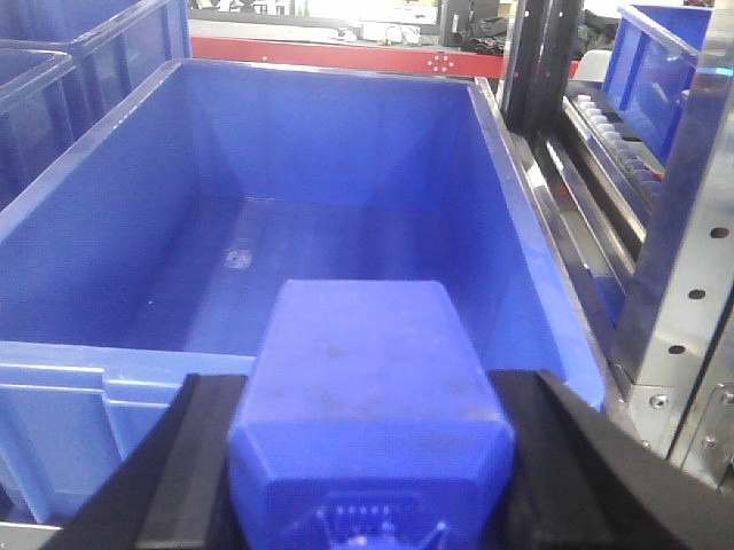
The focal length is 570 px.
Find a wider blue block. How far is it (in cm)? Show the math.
Pixel: (371, 441)
Edges: (236, 415), (504, 415)
Size in pixels = 504 − 236 = 268 px
Real size ≈ 3.6 cm
Depth = focal length × real size ÷ size in pixels = 570 × 3.6 ÷ 268 = 7.7 cm
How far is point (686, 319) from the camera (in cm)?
42.5
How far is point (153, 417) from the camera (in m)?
0.297
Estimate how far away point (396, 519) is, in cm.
7.1
